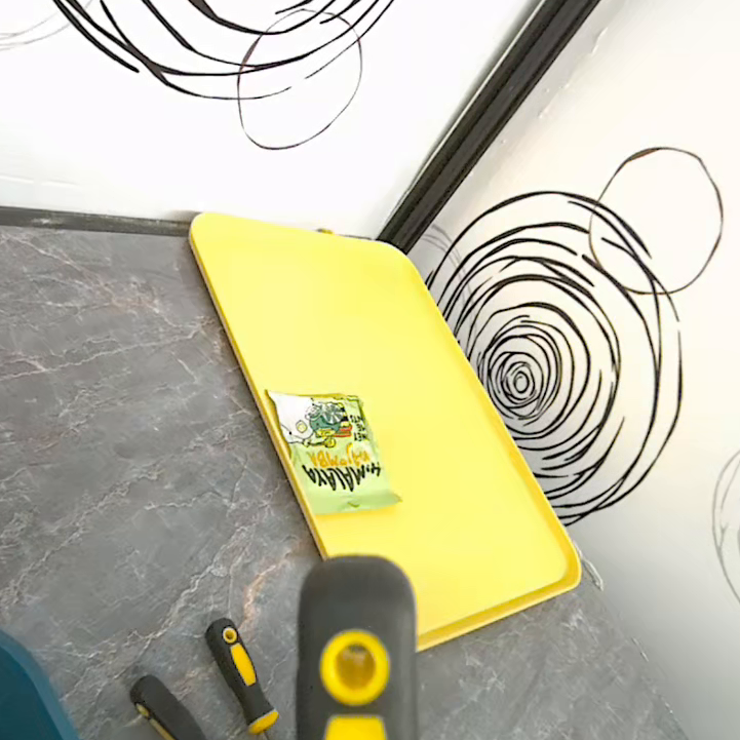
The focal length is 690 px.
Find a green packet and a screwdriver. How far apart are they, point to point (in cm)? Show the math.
Green packet: pixel (323, 424), depth: about 53.0 cm
Screwdriver: pixel (228, 641), depth: about 38.6 cm
Offset in the image plane: about 12.8 cm
Depth offset = 53.0 - 38.6 = 14.4 cm
Total distance = sqrt(offset in the image plane^2 + depth offset^2) = sqrt(12.8^2 + 14.4^2) = 19.3 cm
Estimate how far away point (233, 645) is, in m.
0.386
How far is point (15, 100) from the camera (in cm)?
46.0
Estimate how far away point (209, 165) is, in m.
0.589
